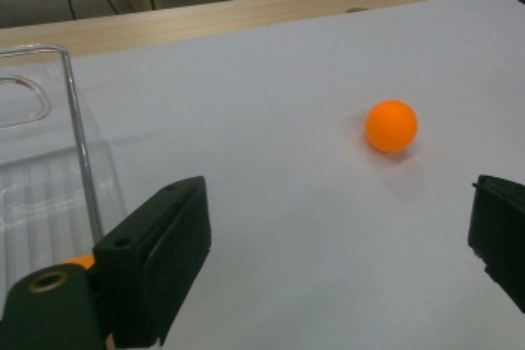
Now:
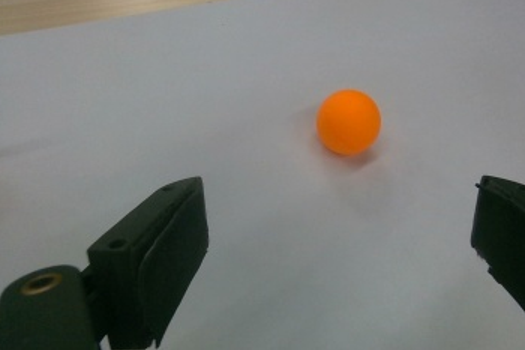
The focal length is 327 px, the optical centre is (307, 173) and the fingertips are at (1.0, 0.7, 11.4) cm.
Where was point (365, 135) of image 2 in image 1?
[404, 137]
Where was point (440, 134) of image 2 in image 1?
[464, 138]
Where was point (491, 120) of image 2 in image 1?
[507, 129]
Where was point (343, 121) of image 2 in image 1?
[388, 124]
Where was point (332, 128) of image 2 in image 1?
[377, 131]
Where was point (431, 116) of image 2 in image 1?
[457, 123]
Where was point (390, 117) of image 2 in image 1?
[423, 124]
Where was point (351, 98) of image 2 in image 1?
[394, 107]
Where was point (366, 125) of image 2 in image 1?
[405, 129]
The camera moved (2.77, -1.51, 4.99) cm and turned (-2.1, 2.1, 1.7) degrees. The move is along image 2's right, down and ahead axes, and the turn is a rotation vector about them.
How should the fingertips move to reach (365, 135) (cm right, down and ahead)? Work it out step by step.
Same point in image 1: (404, 137)
Lens distortion: small
Corrected for the turn = (404, 137) rotated by (2.1, -2.1, -1.7) degrees = (390, 123)
Parallax in x = 390 - 365 = 25 px
Pixels from centre = 390 - 307 = 83 px
Depth = (focal length × move right - pixels from centre × move ahead) / parallax = (327 × 2.77 - 83 × 4.99) / 25 = (905.79 - 414.17) / 25 = 491.62 / 25 = 19.7 cm
Right of the camera = (x - centre x) × depth / focal length = (365 - 307) × 19.7 / 327 = 3.5 cm
Down from the camera = (y - centre y) × depth / focal length = (135 - 173) × 19.7 / 327 = -2.3 cm
Offset = (right, down, depth) - fingertips = (3.5, -2.3, 19.7) - (1.0, 0.7, 11.4) = (2.5, -3.0, 8.3) cm
Is that point where the fingertips would close? no
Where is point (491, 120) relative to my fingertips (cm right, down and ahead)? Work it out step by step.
Same point in image 1: (507, 129)
Lens distortion: small
Corrected for the turn = (507, 129) rotated by (2.1, -2.1, -1.7) degrees = (490, 112)
Parallax in y = 112 - 120 = -8 px, too small to triangulate
Depth ≈ 25.8 cm
Right of the camera = (x - centre x) × depth / focal length = (491 - 307) × 25.8 / 327 = 14.5 cm
Down from the camera = (y - centre y) × depth / focal length = (120 - 173) × 25.8 / 327 = -4.2 cm
Offset = (right, down, depth) - fingertips = (14.5, -4.2, 25.8) - (1.0, 0.7, 11.4) = (13.5, -4.9, 14.4) cm
Is that point where the fingertips would close? no
